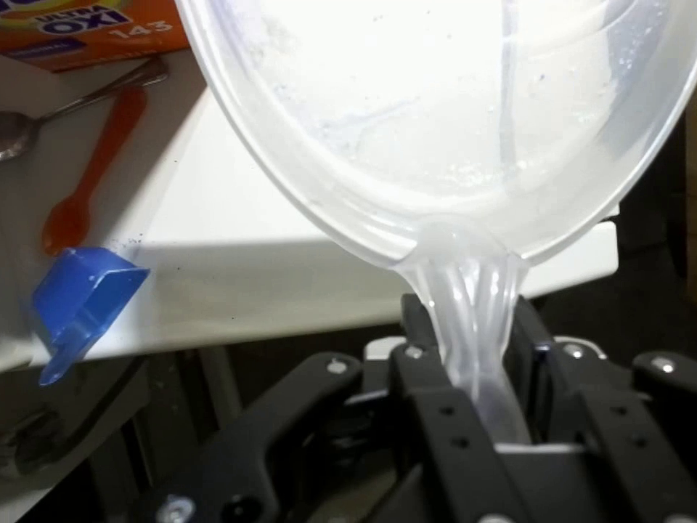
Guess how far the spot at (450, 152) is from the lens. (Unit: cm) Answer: Approximately 21.2 centimetres.
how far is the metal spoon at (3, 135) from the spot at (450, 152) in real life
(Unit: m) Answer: Roughly 0.410 metres in a straight line.
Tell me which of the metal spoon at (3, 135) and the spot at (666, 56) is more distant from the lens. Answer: The metal spoon at (3, 135) lies farther out.
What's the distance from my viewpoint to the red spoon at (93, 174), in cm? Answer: About 46.3 centimetres from the camera.
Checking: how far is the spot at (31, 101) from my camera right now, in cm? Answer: Roughly 45.8 centimetres from the viewpoint.
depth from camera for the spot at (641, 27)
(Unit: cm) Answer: 19.9 centimetres, roughly.
